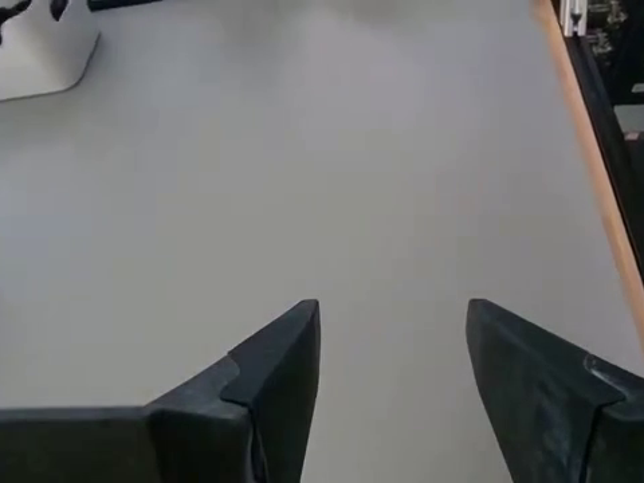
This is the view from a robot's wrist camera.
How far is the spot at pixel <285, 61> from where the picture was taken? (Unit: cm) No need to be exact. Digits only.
45
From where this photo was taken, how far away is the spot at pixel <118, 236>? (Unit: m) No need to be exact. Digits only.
0.36
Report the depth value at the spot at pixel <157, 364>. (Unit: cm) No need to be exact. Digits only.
29
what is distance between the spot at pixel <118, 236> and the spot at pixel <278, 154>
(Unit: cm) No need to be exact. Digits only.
15
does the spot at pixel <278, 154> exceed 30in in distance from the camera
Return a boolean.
False
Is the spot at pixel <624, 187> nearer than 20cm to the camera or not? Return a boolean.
False
